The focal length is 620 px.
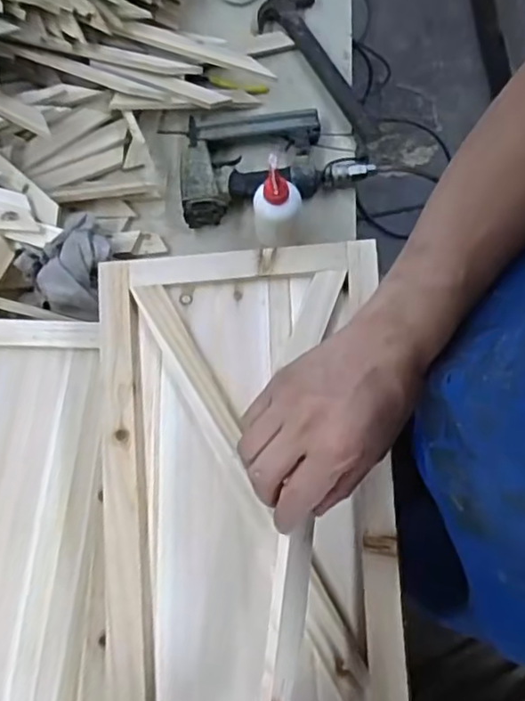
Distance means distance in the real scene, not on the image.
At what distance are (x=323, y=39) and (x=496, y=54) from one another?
1.129m

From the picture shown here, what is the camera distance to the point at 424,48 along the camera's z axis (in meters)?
1.553

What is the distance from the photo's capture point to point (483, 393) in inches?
13.91

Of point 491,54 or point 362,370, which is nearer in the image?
point 362,370

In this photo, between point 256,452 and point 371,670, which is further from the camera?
point 371,670

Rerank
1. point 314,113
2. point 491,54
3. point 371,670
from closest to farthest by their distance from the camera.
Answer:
point 371,670 → point 314,113 → point 491,54

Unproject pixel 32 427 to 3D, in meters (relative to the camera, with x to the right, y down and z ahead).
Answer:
(-0.215, 0.070, 0.614)

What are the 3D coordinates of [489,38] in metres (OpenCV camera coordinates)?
(0.657, -0.899, 1.650)

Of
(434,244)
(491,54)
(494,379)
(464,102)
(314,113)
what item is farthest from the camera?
(491,54)

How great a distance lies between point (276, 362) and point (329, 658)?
0.759 feet

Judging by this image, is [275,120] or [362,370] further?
[275,120]

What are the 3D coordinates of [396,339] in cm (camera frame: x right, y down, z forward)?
(8.9, -0.8, 39.9)

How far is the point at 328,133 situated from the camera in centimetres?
80.5

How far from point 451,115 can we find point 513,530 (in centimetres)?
140.9

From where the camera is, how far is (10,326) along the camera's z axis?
2.144 ft

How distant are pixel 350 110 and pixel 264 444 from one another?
54.1 cm

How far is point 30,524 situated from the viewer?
601mm

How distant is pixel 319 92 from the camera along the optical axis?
798 millimetres

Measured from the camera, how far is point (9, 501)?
60.4 cm

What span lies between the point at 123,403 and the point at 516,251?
34.0 cm

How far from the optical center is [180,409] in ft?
1.781

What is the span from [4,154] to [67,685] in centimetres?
57.2

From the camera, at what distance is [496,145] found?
0.360 m
